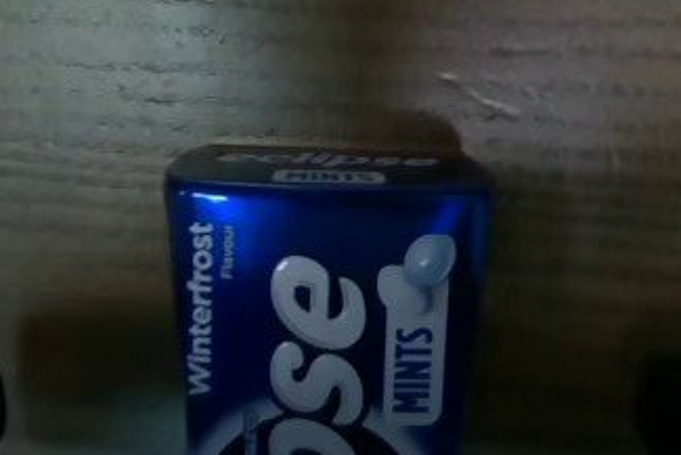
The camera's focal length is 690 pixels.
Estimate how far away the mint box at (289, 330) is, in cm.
8.1
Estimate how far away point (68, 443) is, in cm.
10.5
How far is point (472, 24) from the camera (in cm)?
9.4
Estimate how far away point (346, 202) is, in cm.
7.7
